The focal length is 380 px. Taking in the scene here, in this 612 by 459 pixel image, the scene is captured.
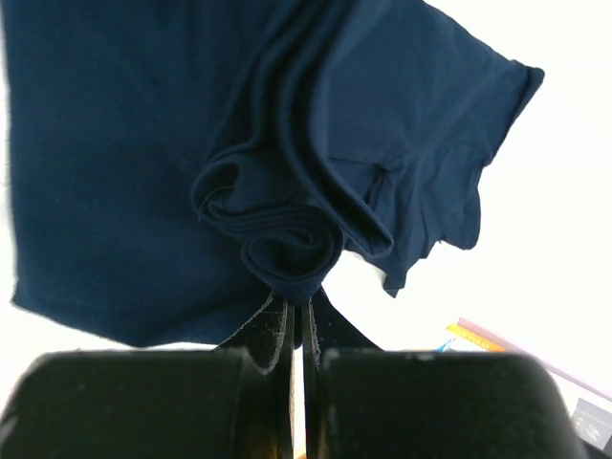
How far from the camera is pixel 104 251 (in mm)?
144

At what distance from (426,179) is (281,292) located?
29.1 cm

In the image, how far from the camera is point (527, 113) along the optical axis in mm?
525

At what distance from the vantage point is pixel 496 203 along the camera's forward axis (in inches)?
22.21

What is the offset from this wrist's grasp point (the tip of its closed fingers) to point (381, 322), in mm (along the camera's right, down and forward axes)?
(92, 88, 290)

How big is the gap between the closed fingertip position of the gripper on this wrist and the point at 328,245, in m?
0.041

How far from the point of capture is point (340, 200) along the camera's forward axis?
107 mm

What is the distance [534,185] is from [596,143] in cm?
8.8

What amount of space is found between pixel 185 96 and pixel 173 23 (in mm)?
25

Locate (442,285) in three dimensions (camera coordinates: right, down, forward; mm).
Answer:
(195, 78, 528)

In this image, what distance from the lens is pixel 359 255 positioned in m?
0.358

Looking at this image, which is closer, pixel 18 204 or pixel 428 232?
pixel 18 204

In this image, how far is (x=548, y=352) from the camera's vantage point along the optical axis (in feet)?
1.783

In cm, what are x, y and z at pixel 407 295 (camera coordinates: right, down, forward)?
(12.8, 8.1, 46.3)

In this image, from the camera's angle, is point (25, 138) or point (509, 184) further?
point (509, 184)

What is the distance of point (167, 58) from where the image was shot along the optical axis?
0.442 ft

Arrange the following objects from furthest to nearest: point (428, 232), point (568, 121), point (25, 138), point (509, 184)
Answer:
1. point (509, 184)
2. point (568, 121)
3. point (428, 232)
4. point (25, 138)

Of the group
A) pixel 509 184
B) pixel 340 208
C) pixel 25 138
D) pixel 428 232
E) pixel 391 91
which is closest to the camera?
pixel 340 208

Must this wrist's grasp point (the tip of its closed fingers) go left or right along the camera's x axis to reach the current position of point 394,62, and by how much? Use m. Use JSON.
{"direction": "right", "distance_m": 0.067}

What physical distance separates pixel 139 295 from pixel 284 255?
68 mm

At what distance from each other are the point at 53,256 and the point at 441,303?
0.516 meters

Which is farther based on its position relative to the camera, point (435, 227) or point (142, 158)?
point (435, 227)

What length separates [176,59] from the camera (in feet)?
0.443

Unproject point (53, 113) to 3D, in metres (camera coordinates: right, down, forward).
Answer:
(-0.089, -0.041, 0.130)

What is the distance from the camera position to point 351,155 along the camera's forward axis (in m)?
0.270

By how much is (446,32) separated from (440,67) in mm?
25

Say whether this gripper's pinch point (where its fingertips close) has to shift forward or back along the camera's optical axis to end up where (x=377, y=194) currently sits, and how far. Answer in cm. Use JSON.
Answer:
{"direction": "forward", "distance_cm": 16.7}
